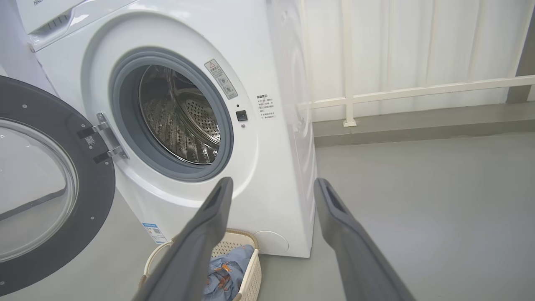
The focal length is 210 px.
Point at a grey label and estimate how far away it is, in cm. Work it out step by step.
Location: (212, 66)
Opposite edges: (209, 61), (234, 97)
Size in the image = √((234 - 209)² + (97 - 61)²) = 44 px
Physical size ≈ 7.9 cm
Distance from the camera = focal length · physical size / size in the image = 210 · 7.9 / 44 = 37.7 cm
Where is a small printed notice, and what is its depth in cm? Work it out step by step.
Location: (266, 109)
Opposite edges: (264, 94), (267, 118)
Size in the image = √((267 - 264)² + (118 - 94)²) = 24 px
Physical size ≈ 4.5 cm
Distance from the camera = focal length · physical size / size in the image = 210 · 4.5 / 24 = 39.4 cm
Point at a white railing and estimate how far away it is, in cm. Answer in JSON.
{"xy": [387, 94], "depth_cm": 105.7}
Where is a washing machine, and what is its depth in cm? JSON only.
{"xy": [177, 113], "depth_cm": 66.4}
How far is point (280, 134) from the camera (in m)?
0.394
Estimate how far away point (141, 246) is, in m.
0.763
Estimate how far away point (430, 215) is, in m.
0.606
